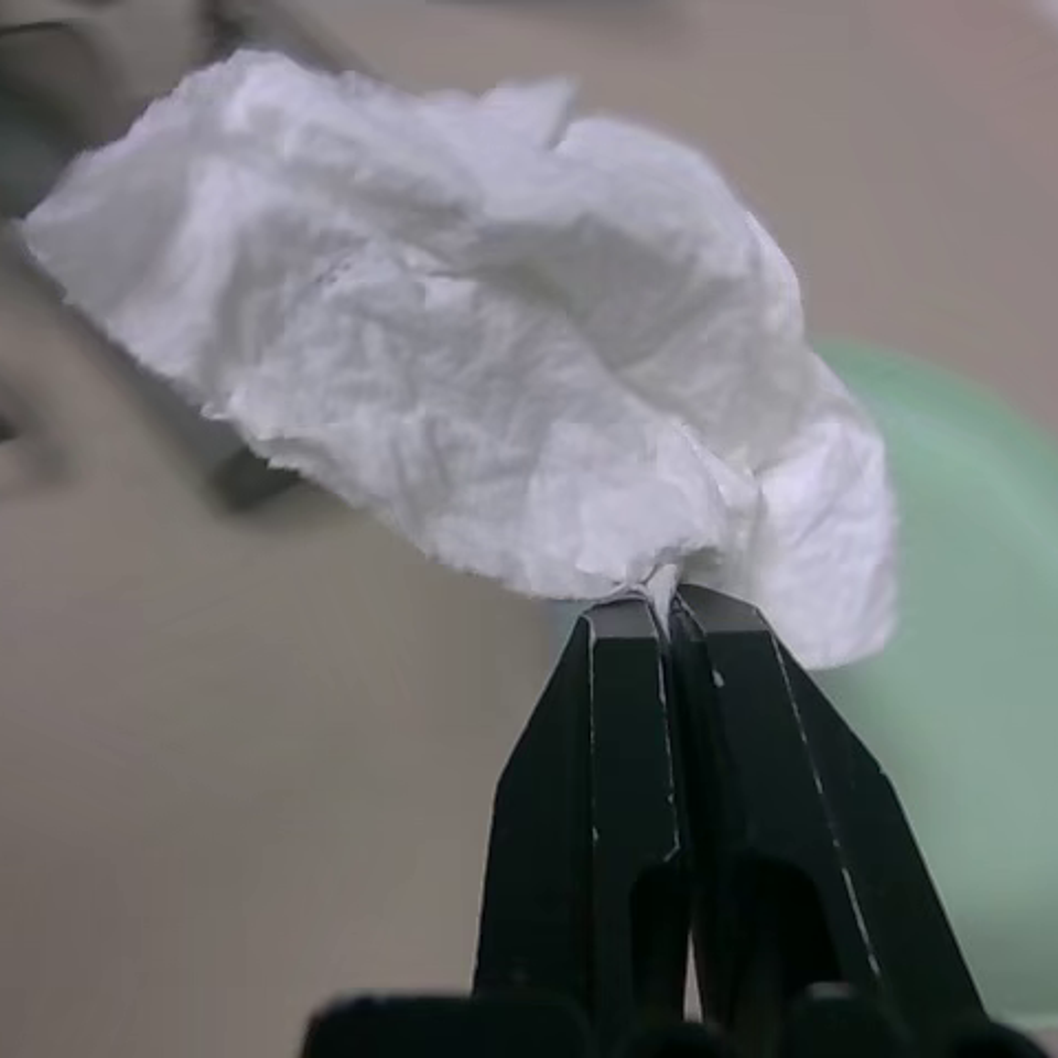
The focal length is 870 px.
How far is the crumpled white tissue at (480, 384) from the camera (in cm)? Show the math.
Actual size ≈ 6.0 cm
Edge pixels: (396, 529), (633, 126)
Size in the image = √((633 − 396)² + (529 − 126)²) = 468 px
Depth = focal length × actual size / size in the image = 870 × 6.0 / 468 = 11.2 cm
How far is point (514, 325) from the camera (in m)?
0.103
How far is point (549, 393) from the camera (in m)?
0.107
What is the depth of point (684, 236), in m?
0.105
